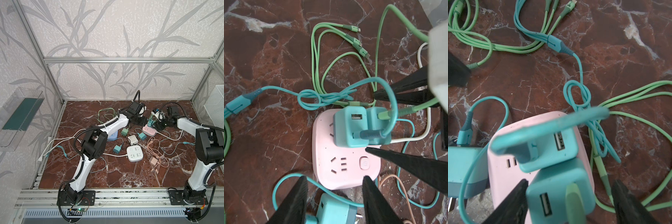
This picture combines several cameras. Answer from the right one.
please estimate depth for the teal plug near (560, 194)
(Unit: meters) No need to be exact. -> 0.08
